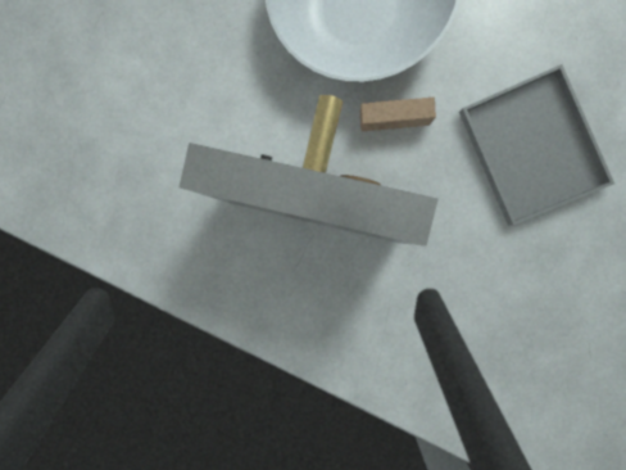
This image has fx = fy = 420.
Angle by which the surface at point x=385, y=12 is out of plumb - 90°
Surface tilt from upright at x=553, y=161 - 90°
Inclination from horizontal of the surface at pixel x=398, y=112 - 0°
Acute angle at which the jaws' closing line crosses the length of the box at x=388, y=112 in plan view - 4°
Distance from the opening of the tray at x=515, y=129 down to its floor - 0.4 inches
